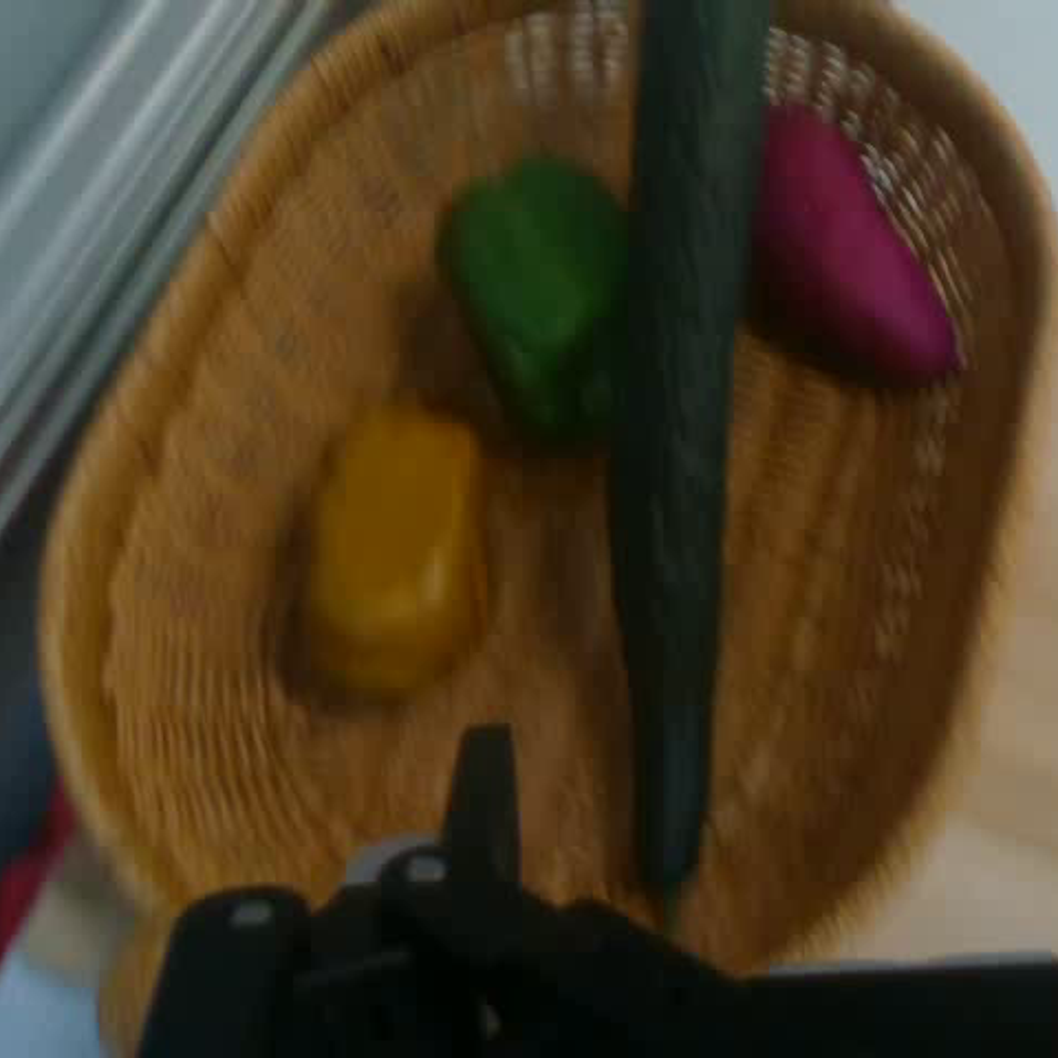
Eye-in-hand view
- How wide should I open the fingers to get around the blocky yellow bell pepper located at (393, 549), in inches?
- approx. 2.2in
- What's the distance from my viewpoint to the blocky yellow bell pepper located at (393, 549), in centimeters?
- approx. 38.5cm
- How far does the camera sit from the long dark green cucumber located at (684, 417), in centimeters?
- approx. 37.1cm
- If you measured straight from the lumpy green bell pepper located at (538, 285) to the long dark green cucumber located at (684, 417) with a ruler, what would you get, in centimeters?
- approx. 7.1cm
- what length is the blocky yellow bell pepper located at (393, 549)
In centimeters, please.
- approx. 9.1cm
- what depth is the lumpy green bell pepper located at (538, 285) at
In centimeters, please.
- approx. 41.0cm
